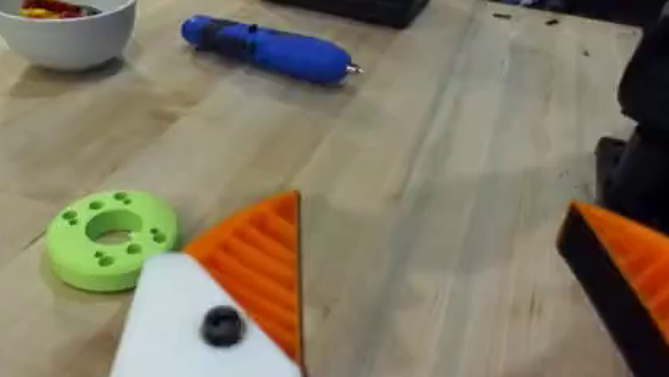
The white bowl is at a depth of 57.4 centimetres.
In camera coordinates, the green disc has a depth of 41.9 centimetres.
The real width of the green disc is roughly 8.3 centimetres.
